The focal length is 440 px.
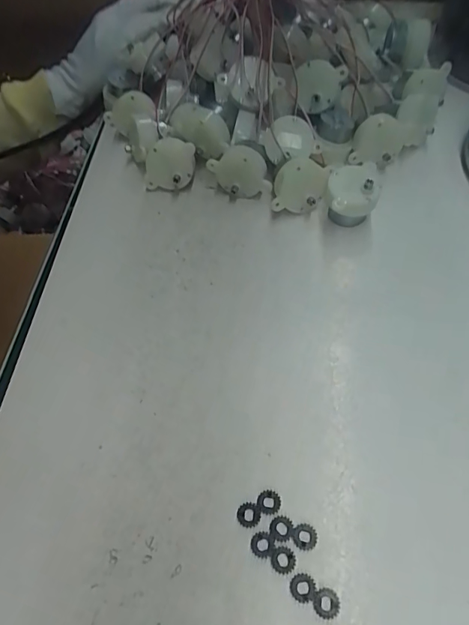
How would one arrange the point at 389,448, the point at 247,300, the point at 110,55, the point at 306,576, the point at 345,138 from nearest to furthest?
the point at 306,576, the point at 389,448, the point at 247,300, the point at 345,138, the point at 110,55

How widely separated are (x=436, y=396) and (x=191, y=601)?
14.8 centimetres

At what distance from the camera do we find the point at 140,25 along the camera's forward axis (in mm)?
352

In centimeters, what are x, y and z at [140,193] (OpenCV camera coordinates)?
(-6.7, -8.4, 31.2)

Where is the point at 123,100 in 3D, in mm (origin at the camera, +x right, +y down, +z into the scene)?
(-81, -154, 320)

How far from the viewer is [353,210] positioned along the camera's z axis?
0.858 feet

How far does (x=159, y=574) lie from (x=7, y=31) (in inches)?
26.55

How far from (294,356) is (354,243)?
92 millimetres

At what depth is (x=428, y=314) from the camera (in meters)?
0.25

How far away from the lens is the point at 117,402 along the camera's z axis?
229 millimetres

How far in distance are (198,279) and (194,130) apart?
0.10 m

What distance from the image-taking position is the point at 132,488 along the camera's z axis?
0.21 m

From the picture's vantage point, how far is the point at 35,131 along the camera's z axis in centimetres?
38.3

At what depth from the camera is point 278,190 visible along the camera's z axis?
0.901 feet

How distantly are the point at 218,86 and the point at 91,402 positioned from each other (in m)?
0.23

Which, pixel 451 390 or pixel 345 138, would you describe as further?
pixel 345 138

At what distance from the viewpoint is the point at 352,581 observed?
181mm

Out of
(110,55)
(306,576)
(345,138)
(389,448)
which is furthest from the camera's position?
(110,55)

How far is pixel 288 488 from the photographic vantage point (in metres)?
0.20

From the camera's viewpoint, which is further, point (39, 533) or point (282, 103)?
point (282, 103)

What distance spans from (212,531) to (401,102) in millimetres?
282

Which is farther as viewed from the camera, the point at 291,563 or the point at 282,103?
the point at 282,103

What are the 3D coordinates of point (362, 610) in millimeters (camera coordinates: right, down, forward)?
(51, 119, 176)
